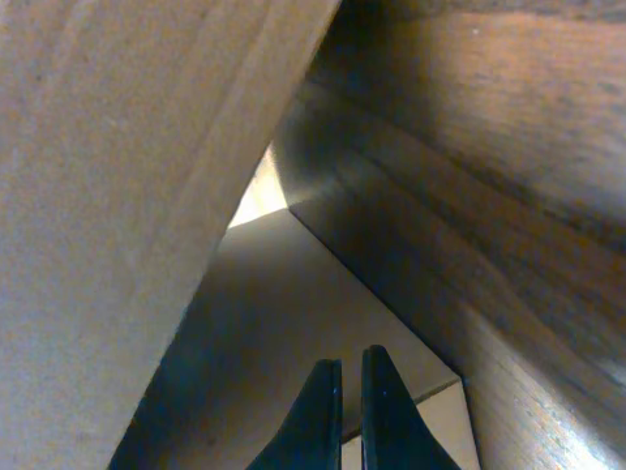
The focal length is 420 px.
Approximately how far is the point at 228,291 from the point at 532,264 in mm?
149

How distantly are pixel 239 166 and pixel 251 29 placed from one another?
21 mm

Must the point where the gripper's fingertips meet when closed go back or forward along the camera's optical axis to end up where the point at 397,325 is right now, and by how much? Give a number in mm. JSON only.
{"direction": "forward", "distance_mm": 39}

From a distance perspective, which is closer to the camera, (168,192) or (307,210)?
(168,192)

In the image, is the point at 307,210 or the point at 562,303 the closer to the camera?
the point at 562,303

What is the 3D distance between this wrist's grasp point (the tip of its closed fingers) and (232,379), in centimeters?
5.3

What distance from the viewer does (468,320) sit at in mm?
89

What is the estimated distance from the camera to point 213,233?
0.236 feet

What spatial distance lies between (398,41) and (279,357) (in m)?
0.10

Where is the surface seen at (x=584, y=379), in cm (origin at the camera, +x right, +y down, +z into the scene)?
(4.0, 2.1, 6.0)

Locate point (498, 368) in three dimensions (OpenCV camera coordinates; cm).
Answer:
(3.8, 2.7, 8.4)

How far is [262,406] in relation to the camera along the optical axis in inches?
4.80

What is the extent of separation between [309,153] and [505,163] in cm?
11.4

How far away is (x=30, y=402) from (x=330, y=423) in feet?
0.16

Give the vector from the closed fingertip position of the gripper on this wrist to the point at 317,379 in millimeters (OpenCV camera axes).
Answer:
(-6, -7, -15)

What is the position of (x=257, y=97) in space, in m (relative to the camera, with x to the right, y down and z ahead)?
(-0.009, -0.022, 0.067)

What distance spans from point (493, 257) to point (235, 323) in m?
0.12

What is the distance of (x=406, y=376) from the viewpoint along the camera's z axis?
0.11 meters

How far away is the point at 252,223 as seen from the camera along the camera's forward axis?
0.27 meters

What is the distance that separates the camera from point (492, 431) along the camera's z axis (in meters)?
0.10

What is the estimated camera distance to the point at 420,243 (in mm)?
98

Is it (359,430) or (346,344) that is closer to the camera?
(359,430)

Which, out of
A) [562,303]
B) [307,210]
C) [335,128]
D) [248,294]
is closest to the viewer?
[562,303]

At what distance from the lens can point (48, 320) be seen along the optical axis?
68 mm

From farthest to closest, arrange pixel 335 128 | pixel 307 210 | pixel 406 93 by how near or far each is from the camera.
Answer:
pixel 307 210, pixel 335 128, pixel 406 93

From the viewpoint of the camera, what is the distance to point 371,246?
0.449ft

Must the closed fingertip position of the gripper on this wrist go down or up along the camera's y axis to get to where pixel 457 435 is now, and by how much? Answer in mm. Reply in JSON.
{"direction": "down", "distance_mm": 19}
